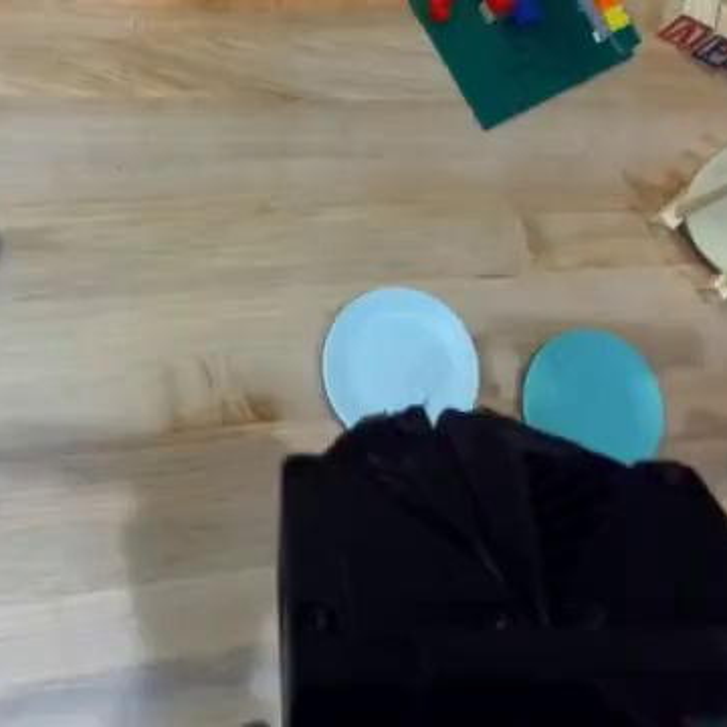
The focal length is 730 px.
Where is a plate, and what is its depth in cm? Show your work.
Location: (398, 356)
Opposite edges: (324, 361), (475, 350)
Size in the image = √((475 - 324)² + (361 - 350)²) = 151 px
Real size ≈ 11.1 cm
Distance from the camera = focal length × real size / size in the image = 730 × 11.1 / 151 = 53.7 cm
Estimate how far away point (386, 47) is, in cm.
55.4
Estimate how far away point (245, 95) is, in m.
0.522
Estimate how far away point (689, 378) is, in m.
0.567
